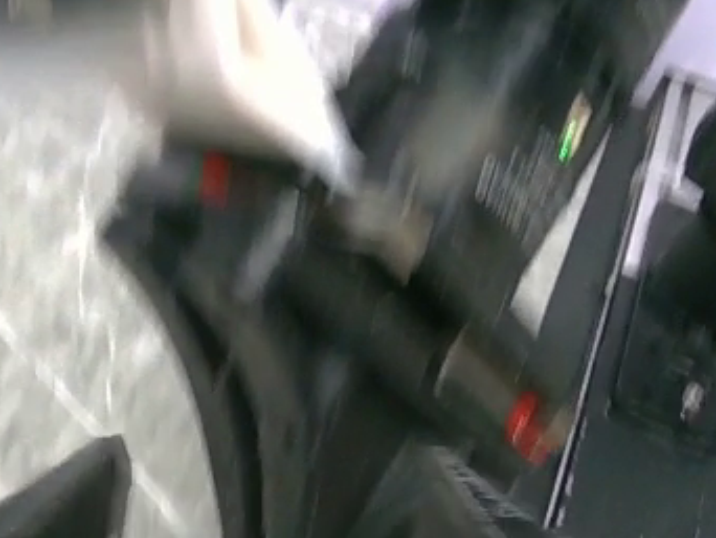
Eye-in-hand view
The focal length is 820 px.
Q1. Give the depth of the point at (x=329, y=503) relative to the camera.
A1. 6.5in

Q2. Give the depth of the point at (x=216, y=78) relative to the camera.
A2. 5.1in

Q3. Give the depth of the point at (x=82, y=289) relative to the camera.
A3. 16.3in

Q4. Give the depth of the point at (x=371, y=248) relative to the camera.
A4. 5.5in

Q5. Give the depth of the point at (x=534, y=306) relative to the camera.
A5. 18.7in

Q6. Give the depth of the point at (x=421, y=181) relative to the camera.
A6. 6.2in

